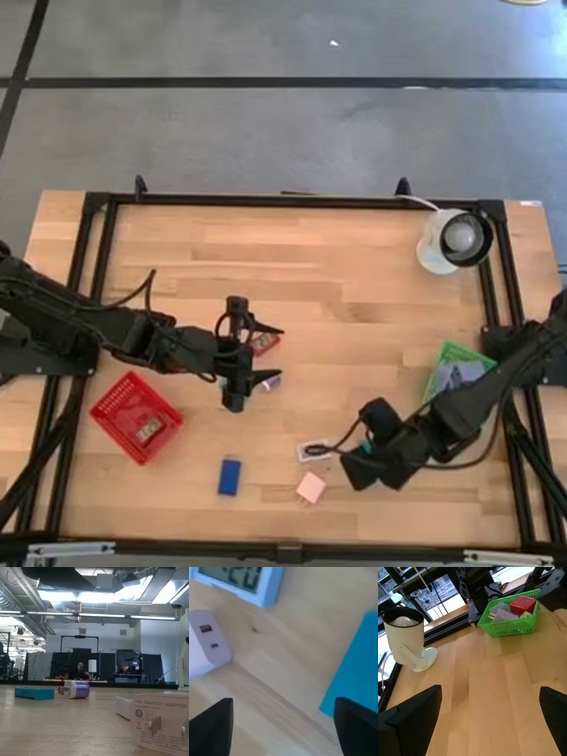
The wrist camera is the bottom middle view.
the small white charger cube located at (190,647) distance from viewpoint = 16.7 centimetres
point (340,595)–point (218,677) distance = 11.1 centimetres
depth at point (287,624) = 16.3 centimetres
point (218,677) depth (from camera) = 19.8 centimetres
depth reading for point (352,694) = 13.9 centimetres
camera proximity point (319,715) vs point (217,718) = point (217,718)
